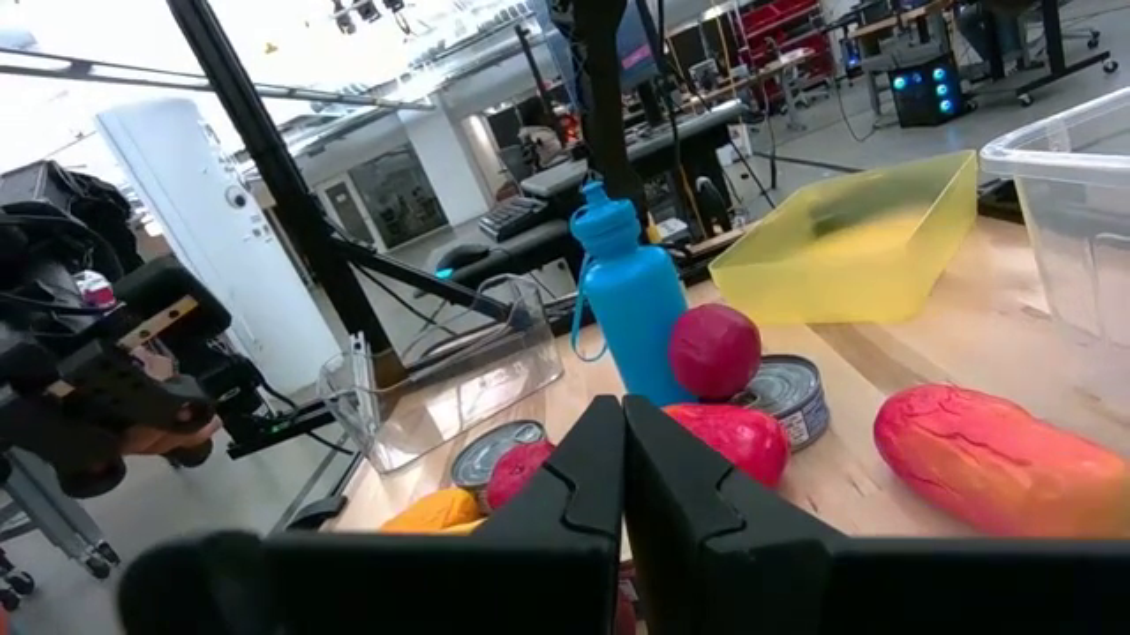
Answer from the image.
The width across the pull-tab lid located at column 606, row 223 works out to 2.0 inches.
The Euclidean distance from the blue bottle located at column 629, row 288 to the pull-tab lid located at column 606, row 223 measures 2.0 inches.
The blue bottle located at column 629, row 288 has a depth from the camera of 16.9 inches.
